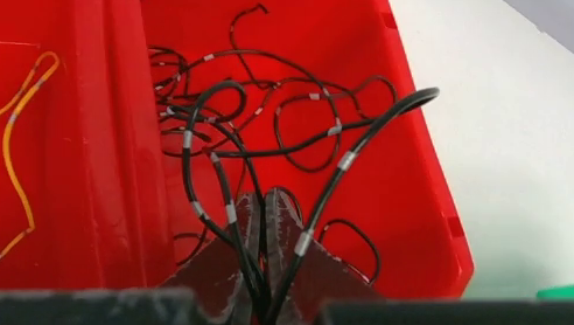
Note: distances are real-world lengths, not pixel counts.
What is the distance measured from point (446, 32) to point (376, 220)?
21.1 centimetres

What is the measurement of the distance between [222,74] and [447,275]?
0.438 feet

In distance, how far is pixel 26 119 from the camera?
0.654 feet

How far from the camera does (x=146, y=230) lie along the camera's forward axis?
0.132 metres

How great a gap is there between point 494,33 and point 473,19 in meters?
0.023

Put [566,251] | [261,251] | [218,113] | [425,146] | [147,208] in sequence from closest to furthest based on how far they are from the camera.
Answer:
[261,251] → [147,208] → [425,146] → [218,113] → [566,251]

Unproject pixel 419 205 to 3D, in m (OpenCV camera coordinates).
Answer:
(0.051, 0.016, 0.199)

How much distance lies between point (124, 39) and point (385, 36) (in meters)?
0.111

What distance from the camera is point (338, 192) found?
236mm

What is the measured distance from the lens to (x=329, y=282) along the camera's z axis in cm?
8.2

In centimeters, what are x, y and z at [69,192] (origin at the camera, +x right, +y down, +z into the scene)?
(-6.7, 0.9, 15.3)

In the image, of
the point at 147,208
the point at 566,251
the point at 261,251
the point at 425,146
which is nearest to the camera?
the point at 261,251

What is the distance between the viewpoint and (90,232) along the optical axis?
0.130 m

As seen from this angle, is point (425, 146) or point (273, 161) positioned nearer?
point (425, 146)

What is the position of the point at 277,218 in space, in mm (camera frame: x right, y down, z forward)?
(-2, 13, 117)

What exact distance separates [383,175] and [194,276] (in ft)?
0.461

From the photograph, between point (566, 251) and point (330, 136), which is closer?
point (330, 136)

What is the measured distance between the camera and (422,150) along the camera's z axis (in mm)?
198

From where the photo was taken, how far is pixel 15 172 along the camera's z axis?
0.632ft

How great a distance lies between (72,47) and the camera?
14.9 centimetres

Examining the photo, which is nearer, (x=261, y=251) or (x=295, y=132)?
(x=261, y=251)

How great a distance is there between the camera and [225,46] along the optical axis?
0.762 ft

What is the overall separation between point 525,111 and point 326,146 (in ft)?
0.714
